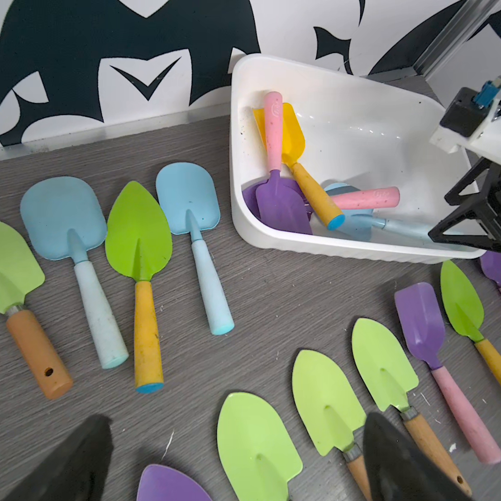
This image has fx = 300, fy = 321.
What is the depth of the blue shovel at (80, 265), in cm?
30.3
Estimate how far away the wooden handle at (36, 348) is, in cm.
26.2
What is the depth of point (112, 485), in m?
0.268
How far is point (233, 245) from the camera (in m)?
0.376
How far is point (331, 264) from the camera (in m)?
0.404
